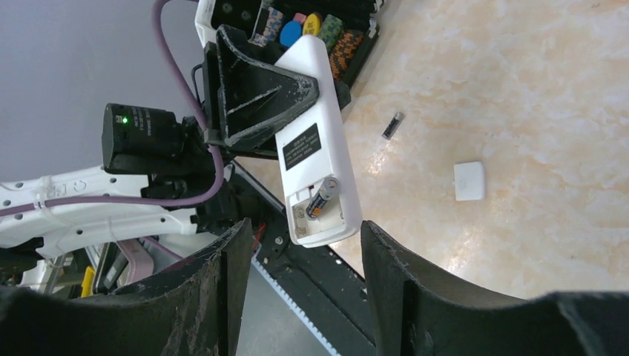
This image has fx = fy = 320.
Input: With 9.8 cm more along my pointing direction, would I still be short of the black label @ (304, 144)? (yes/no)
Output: no
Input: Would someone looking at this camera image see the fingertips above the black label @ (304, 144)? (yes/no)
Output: no
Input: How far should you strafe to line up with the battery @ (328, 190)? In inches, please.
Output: right 0.5 in
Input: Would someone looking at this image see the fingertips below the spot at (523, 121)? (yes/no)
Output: yes
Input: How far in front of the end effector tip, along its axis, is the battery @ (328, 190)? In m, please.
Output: 0.026 m
